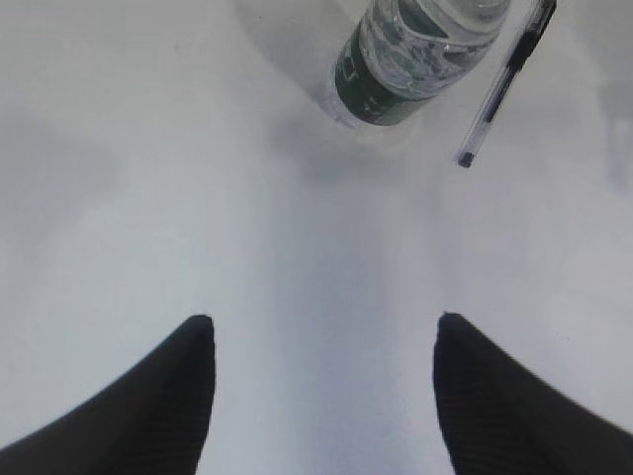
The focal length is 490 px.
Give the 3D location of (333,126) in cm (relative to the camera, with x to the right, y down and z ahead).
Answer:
(1.1, -6.5, 33.3)

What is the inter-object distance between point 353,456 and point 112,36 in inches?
12.17

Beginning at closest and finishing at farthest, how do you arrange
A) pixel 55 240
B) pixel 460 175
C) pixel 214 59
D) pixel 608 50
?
pixel 55 240, pixel 214 59, pixel 460 175, pixel 608 50

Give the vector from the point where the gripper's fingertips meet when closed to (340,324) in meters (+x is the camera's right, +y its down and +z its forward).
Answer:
(0.013, 0.037, 0.202)

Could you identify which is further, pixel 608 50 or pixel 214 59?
pixel 608 50

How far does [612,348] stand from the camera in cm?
36.4

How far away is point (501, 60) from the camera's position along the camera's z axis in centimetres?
36.3

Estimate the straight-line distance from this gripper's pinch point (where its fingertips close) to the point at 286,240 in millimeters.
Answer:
202

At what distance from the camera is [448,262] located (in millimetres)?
342

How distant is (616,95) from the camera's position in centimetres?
38.2

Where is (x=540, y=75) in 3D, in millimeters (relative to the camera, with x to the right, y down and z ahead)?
(168, -109, 369)

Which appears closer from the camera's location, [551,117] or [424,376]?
[424,376]

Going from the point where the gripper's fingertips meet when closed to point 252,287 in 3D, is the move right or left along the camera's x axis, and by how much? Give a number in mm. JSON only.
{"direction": "left", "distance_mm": 44}

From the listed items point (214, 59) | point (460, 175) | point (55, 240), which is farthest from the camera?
point (460, 175)

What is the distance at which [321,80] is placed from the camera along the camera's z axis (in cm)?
33.4

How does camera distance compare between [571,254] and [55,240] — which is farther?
[571,254]

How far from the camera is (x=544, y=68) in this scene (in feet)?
1.215

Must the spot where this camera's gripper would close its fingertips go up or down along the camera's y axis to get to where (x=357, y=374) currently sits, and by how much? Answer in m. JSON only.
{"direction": "down", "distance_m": 0.070}

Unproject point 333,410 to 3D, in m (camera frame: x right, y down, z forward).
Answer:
(0.011, 0.122, 0.316)

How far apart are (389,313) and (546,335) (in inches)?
4.74

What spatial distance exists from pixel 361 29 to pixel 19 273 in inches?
9.40

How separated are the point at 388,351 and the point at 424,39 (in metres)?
0.201

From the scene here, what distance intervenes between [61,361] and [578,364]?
0.347 metres

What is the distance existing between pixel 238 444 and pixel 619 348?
0.284 m

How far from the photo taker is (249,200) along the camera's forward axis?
318 millimetres

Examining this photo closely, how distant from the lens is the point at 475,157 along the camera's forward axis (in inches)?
13.88

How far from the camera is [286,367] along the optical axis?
31.3 centimetres
